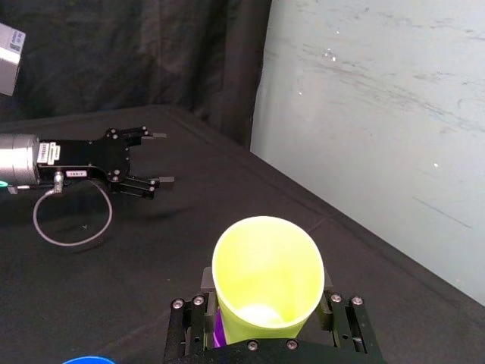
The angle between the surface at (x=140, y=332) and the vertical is 90°.
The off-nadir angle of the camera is 57°.
